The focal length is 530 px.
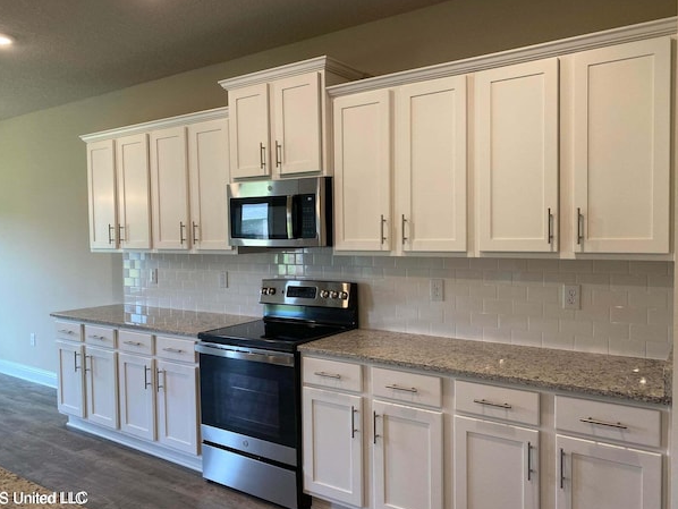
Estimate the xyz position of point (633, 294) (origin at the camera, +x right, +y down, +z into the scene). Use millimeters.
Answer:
(1361, 183, 2456)

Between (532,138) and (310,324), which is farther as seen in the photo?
(310,324)

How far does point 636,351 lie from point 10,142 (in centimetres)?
618

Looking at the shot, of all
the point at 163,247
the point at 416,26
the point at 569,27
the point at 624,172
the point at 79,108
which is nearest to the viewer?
the point at 624,172

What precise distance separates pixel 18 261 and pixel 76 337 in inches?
95.2

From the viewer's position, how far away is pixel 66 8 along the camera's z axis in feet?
9.55

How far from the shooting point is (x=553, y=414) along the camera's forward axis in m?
2.12

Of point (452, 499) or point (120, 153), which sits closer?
point (452, 499)

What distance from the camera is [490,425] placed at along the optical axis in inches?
88.7

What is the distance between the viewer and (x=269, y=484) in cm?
296

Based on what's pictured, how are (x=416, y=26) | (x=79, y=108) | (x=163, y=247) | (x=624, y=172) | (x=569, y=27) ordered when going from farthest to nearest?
1. (x=79, y=108)
2. (x=163, y=247)
3. (x=416, y=26)
4. (x=569, y=27)
5. (x=624, y=172)

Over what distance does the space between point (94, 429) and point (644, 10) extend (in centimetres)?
443

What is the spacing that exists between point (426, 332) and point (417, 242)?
0.61 meters

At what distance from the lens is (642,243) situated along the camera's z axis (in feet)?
7.03

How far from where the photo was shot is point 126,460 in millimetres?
3616

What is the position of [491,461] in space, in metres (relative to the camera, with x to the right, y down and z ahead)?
(0.65, 0.88, 2.26)

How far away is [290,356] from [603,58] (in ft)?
6.57

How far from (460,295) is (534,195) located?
759 mm

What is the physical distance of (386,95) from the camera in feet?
9.05

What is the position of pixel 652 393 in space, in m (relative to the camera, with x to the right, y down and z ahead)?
(1.13, 0.50, 1.92)

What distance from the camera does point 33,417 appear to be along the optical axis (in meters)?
4.55

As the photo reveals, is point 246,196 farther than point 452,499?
Yes

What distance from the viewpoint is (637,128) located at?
2.13 metres
